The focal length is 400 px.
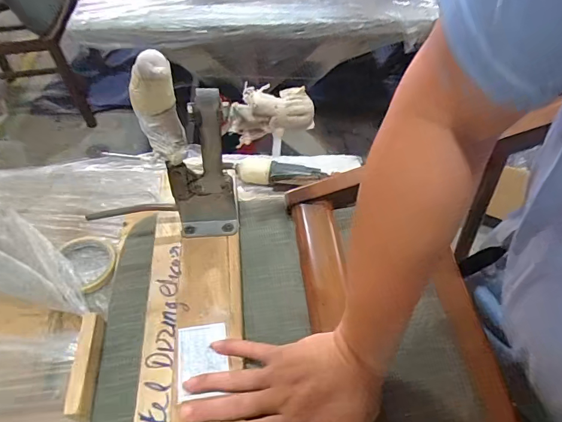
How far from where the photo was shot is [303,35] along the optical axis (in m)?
1.04

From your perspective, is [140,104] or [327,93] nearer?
[140,104]

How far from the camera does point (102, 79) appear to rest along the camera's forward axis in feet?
6.42

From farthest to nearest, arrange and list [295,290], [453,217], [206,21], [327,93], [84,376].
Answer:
[327,93] → [206,21] → [295,290] → [84,376] → [453,217]

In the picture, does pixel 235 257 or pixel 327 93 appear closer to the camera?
pixel 235 257

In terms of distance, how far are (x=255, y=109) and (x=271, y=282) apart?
0.692ft

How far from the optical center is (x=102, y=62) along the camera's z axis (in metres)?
1.85

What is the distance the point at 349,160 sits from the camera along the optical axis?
2.438ft

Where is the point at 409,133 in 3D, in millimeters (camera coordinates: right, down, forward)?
(84, -50, 260)

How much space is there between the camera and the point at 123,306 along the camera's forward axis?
18.23 inches

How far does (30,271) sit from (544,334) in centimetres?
59.6

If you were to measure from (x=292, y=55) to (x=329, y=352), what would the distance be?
1.05 metres

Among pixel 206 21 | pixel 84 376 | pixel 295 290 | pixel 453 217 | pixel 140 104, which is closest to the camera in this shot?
pixel 453 217

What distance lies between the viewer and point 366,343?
1.138ft

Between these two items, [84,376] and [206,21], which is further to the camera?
[206,21]

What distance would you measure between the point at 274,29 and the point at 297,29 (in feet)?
0.20

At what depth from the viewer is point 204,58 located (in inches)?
44.96

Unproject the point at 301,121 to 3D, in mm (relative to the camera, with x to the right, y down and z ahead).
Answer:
(20, -85, 381)

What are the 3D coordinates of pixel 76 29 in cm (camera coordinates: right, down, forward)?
(-51.5, -45.6, 99.8)

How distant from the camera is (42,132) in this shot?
175.4cm

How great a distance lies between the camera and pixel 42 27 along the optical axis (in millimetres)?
1727

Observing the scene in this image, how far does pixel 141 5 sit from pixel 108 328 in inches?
37.31

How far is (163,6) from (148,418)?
1.05m
